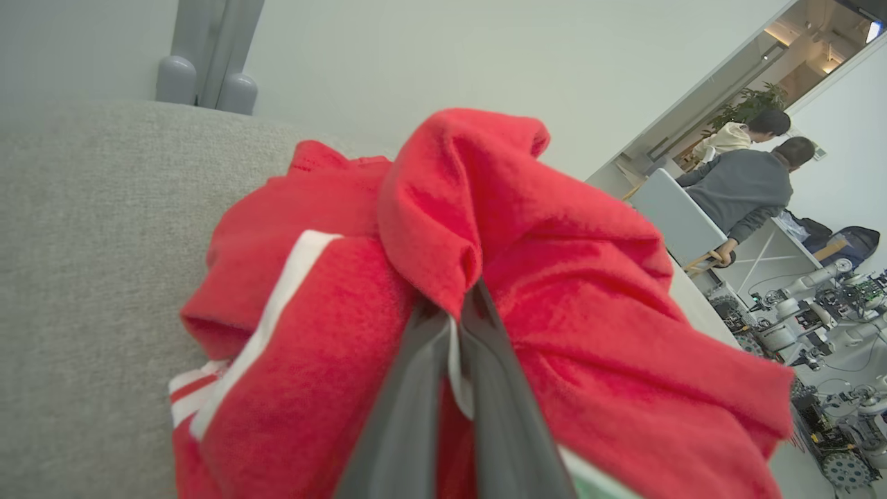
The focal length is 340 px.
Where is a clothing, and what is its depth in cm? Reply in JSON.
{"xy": [737, 186], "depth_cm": 207.8}
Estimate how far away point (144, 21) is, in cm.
35.7
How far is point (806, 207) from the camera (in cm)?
269.1
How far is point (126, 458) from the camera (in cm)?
10.9
